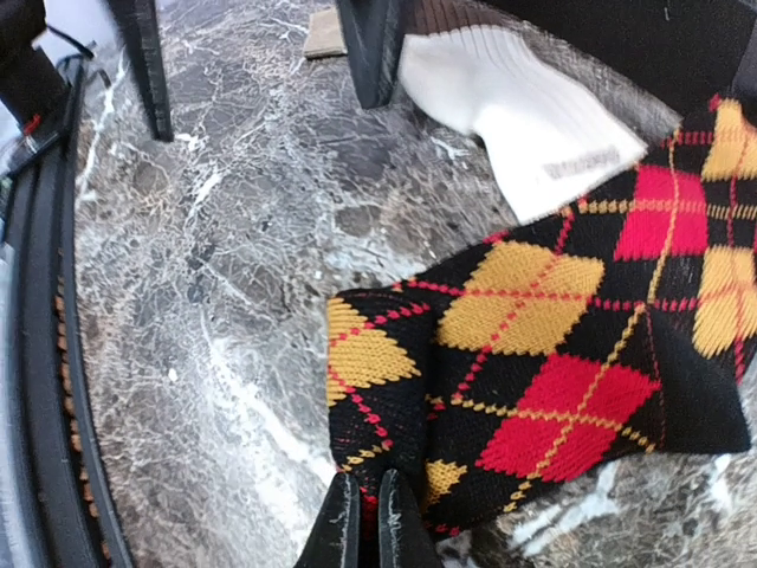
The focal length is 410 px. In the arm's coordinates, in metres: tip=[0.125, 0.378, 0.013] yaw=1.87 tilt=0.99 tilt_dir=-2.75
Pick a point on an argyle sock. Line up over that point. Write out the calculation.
Argyle sock: pixel (582, 340)
Where the gripper would land: (369, 490)
Error right in the image ≈ 0.060 m
Error up in the image ≈ 0.034 m
Image right, in the arm's axes = (cos(yaw), sin(yaw)) = (cos(1.87), sin(1.87)) = (-0.295, 0.956)
Image up, in the arm's axes = (-sin(yaw), cos(yaw)) = (-0.956, -0.295)
Move = error right · image right + error up · image up = 0.060 · (-0.295, 0.956) + 0.034 · (-0.956, -0.295) = (-0.050, 0.047) m
New position = tip + move = (0.125, 0.378) + (-0.050, 0.047) = (0.075, 0.425) m
Length of the move = √((-0.050)² + 0.047²) = 0.069 m
Lined up to begin with (within 0.02 m)? 0.069 ≥ 0.02, so no
